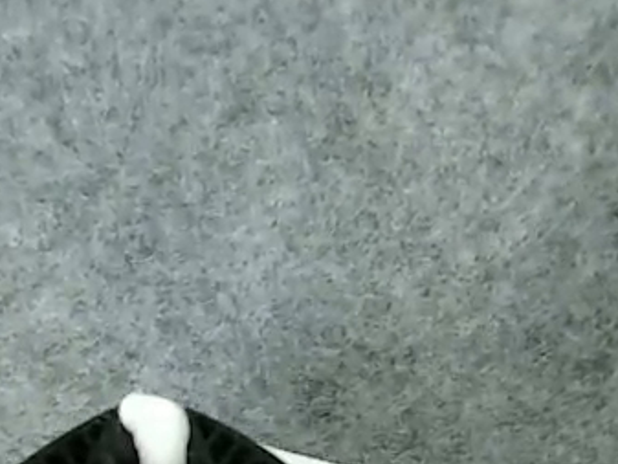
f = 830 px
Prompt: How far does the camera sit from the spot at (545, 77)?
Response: Approximately 16.2 centimetres.

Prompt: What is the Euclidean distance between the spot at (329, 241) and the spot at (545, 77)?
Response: Approximately 4.8 centimetres.

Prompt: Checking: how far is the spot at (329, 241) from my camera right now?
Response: Approximately 16.3 centimetres.

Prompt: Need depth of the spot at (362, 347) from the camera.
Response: Approximately 16.8 centimetres.

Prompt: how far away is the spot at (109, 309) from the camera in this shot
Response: Approximately 16.0 centimetres.

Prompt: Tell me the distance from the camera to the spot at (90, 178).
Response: Approximately 15.5 centimetres.

